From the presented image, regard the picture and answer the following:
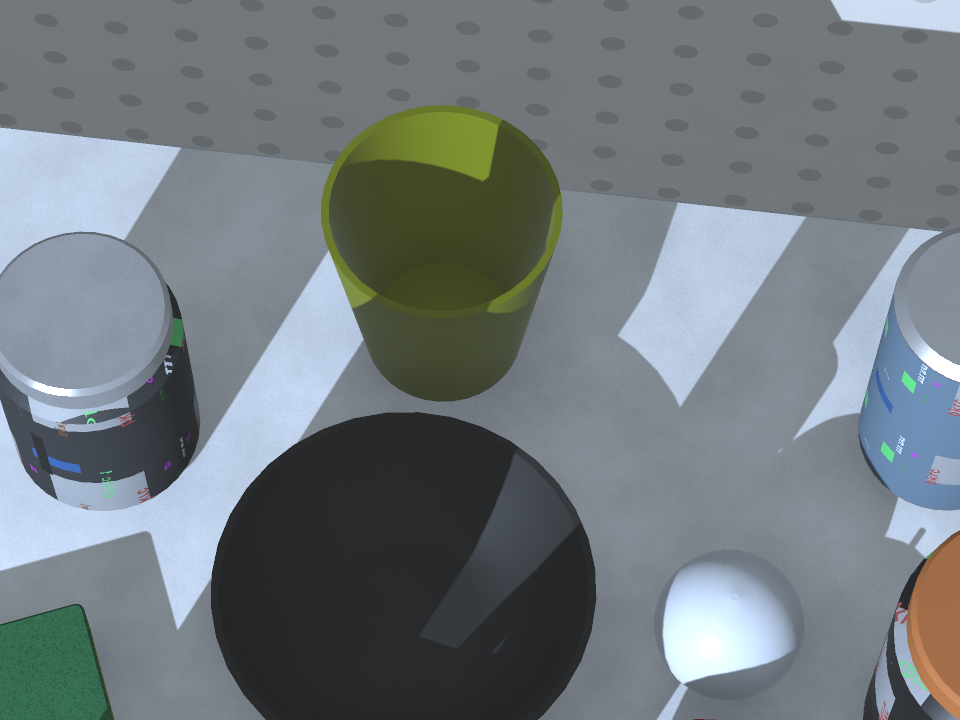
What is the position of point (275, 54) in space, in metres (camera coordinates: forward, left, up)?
(1.489, 0.100, 0.149)

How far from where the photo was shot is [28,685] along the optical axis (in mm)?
1145

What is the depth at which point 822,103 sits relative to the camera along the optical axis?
1467 mm

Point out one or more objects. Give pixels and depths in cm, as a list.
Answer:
- cup [442,244]: 123.6 cm
- jar [95,372]: 111.0 cm

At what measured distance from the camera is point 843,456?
1.215 metres

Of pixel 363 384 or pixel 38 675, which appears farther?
pixel 363 384

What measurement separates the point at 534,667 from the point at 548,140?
43.7cm

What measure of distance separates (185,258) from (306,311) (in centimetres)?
5.6

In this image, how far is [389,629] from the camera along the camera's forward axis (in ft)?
3.865

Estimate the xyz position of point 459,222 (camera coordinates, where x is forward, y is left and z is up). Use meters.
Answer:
(1.223, 0.008, 0.055)

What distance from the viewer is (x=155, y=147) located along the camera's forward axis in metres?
1.275

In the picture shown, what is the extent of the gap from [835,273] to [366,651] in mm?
252

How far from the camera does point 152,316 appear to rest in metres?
1.120

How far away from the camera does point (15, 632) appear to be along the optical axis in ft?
3.785

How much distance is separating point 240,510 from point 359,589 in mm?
60

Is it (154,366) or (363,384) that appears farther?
(363,384)

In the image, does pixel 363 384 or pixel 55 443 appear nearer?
pixel 55 443

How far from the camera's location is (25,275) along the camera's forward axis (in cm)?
112.7
